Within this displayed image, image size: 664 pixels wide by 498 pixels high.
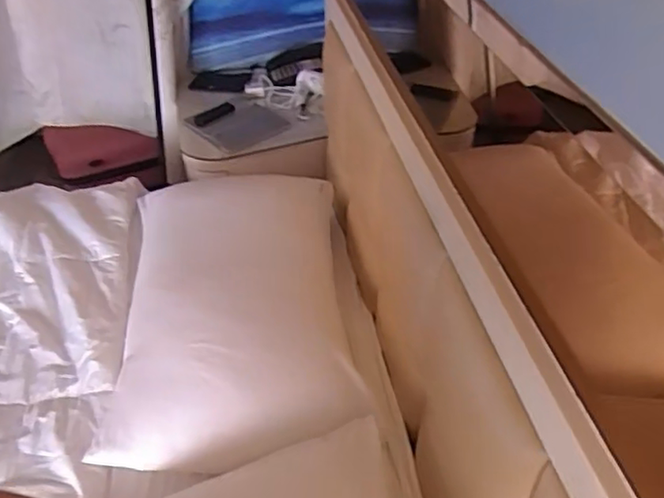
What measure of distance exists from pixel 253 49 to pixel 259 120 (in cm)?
34.5

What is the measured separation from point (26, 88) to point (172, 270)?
114.9 cm

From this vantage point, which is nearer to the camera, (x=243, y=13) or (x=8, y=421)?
(x=8, y=421)

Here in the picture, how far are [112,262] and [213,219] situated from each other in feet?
0.900

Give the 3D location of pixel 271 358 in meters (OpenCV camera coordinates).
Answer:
(-0.104, 0.189, 1.080)

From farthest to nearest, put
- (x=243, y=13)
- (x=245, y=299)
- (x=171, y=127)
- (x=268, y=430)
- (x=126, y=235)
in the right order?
(x=243, y=13) > (x=171, y=127) > (x=126, y=235) > (x=245, y=299) > (x=268, y=430)

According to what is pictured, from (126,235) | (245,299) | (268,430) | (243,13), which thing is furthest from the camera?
(243,13)

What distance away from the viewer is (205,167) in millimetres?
1711

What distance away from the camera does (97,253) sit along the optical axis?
1.412 meters

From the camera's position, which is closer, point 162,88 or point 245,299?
point 245,299

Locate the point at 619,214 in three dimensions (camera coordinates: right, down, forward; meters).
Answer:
(0.635, -0.076, 1.383)

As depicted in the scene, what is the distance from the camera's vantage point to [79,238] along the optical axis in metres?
1.446

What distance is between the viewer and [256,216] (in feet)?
4.208

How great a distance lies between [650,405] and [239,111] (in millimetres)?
1360

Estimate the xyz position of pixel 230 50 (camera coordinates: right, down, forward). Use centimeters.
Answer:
(-33.2, -65.0, 204.6)

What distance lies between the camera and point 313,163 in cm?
167.4

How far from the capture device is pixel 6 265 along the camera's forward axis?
1.392m

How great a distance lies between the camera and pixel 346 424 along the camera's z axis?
992 millimetres

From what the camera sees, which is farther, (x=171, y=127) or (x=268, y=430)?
(x=171, y=127)

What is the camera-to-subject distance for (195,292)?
3.721 ft

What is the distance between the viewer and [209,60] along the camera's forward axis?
2078 mm

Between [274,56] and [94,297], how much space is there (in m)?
1.097

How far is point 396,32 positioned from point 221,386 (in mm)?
1476
